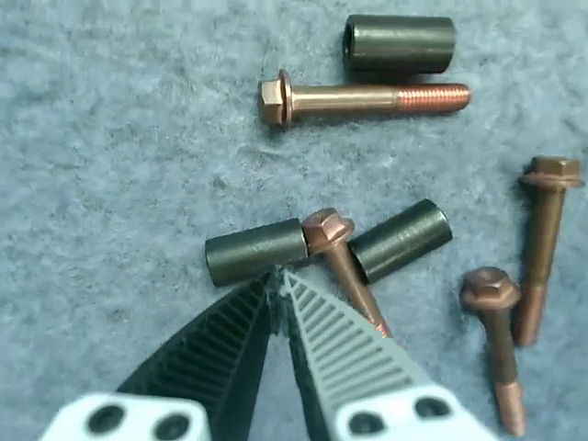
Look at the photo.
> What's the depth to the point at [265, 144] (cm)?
15.0
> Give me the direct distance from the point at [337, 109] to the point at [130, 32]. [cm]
7.5
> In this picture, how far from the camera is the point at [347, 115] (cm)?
14.7
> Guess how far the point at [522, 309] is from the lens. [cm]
16.7
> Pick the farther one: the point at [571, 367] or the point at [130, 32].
point at [571, 367]
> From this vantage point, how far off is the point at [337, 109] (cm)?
14.4
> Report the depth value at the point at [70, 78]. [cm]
14.0
